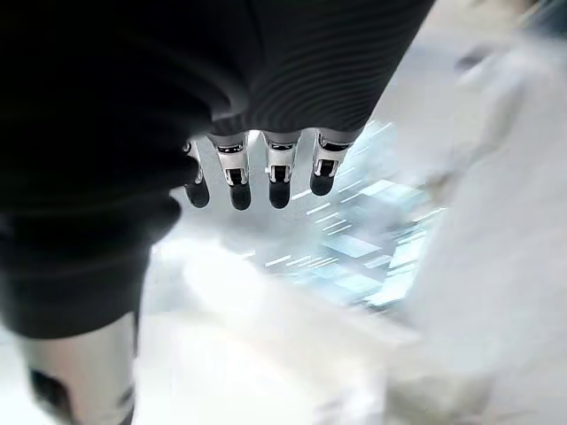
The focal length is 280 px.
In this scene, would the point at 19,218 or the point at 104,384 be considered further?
the point at 104,384

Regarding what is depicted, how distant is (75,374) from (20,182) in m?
0.043

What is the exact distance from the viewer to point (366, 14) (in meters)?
0.051

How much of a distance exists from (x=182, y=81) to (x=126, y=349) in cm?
6.1

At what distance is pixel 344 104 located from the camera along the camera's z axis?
92mm

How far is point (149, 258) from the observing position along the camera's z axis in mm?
61

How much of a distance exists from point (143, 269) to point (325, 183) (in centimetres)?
11.6

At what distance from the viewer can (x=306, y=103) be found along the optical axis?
0.281 feet

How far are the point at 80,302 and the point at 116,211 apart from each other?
0.020 metres

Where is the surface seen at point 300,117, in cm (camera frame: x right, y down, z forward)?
(1.0, -3.6, 9.2)

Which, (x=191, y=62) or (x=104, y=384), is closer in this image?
(x=191, y=62)

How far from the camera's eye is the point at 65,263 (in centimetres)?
4.8

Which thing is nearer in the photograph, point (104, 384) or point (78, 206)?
point (78, 206)

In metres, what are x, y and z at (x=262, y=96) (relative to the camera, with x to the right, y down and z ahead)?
(-0.002, -0.032, 0.069)

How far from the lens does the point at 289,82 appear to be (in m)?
0.063

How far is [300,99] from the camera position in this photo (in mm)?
81

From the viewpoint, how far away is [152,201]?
52 millimetres

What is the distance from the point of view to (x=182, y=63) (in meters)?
0.044

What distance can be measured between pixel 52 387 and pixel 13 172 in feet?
0.152

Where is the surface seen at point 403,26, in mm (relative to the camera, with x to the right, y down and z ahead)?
(26, -39, 55)
